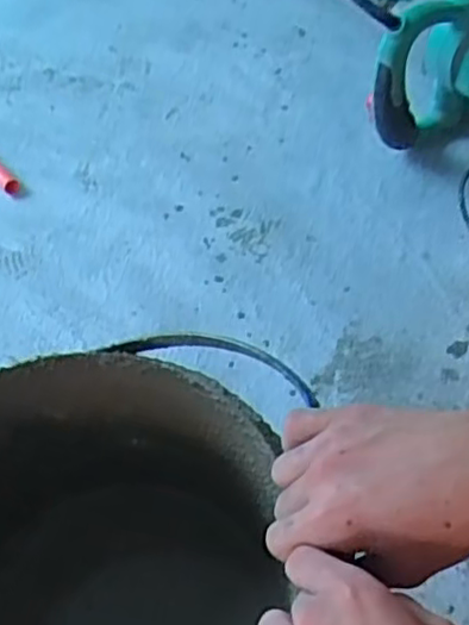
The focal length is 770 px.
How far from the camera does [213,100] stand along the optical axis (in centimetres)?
113.1

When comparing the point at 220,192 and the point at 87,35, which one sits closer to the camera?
the point at 220,192

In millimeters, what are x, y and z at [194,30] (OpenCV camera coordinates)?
(-61, -413, 1215)

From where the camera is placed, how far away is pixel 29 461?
568 mm

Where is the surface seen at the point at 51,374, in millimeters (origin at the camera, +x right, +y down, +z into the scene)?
(-123, 42, 514)

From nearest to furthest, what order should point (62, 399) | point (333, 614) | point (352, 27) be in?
point (333, 614) < point (62, 399) < point (352, 27)

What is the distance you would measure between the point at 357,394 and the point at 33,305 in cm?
39.4

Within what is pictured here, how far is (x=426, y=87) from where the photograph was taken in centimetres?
93.6

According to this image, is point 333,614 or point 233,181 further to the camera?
point 233,181

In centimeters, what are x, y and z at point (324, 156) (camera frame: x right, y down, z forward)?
(11.3, -19.5, 102.8)

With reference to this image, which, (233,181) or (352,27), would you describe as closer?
(233,181)

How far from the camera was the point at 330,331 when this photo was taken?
0.866 meters

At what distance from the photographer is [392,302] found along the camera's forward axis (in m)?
0.887

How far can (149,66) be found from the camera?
1.178 m

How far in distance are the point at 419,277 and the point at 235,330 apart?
0.224 metres

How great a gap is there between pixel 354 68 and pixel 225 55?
19.6 cm

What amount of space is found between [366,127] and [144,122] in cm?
30.1

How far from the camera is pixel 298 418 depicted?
388mm

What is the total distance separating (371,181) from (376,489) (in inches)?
27.37

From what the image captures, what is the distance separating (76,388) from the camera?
1.732ft

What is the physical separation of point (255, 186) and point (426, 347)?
12.28 inches

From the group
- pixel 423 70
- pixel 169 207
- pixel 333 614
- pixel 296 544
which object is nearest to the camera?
pixel 333 614

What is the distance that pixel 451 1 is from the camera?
872mm
